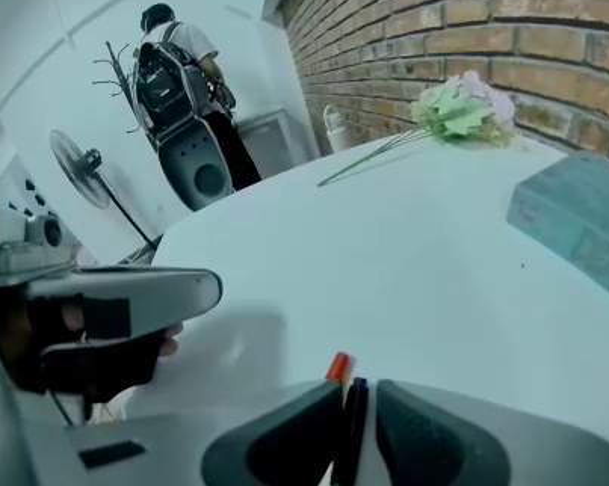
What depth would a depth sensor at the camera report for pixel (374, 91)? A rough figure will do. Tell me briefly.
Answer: The distance between the lens and pixel (374, 91) is 694 millimetres.
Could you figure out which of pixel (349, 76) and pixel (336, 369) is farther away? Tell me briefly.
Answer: When pixel (349, 76) and pixel (336, 369) are compared by camera distance, the farther is pixel (349, 76).
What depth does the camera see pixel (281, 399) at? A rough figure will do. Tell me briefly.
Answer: From the lens, pixel (281, 399) is about 113 millimetres away.
